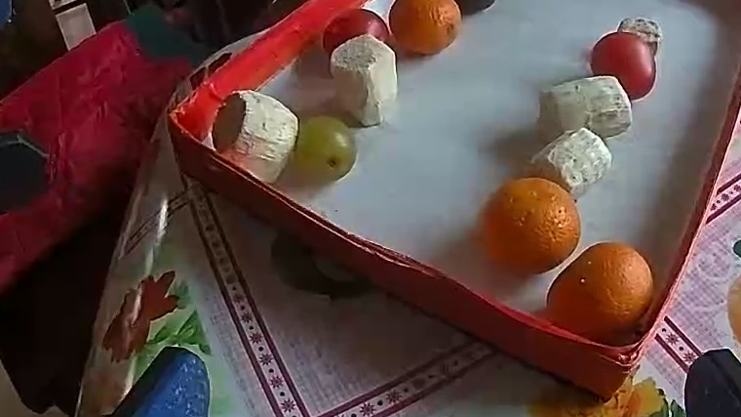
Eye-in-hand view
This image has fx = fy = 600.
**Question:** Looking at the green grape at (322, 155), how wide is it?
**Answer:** 2.4 cm.

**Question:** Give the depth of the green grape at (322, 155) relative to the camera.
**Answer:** 23.0 cm.

